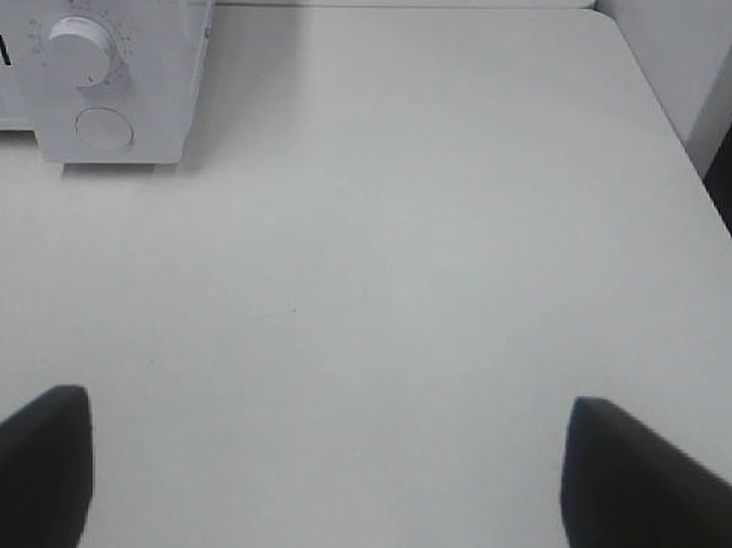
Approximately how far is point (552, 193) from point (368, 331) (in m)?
0.17

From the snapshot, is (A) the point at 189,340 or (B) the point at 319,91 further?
(B) the point at 319,91

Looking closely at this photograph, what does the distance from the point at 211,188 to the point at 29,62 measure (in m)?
0.14

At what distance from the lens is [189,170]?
522 millimetres

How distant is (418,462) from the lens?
1.252 ft

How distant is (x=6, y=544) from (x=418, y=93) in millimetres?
539

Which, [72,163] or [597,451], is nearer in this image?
[597,451]

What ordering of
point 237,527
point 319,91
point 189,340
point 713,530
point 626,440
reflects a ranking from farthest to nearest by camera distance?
point 319,91, point 189,340, point 237,527, point 626,440, point 713,530

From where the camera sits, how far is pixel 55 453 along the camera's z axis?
4.01 inches

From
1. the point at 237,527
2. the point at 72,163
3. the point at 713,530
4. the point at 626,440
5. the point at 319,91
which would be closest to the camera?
the point at 713,530

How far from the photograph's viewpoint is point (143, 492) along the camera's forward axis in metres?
0.36

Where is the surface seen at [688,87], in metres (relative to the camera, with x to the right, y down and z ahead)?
(0.235, -0.137, 0.564)

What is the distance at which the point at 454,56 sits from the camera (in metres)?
0.63

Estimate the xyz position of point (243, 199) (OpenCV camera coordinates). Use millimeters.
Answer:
(-82, -50, 505)

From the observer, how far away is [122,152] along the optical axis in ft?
1.63

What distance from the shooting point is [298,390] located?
1.334 feet

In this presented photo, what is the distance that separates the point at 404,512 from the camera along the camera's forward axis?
0.36 meters

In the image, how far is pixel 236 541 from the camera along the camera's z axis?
0.35 metres

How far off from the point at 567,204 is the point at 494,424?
18.3 cm

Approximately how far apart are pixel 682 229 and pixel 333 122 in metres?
0.25

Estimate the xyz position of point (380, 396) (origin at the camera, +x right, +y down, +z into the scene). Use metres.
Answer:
(0.008, 0.065, 0.406)

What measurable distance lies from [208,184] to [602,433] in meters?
0.43
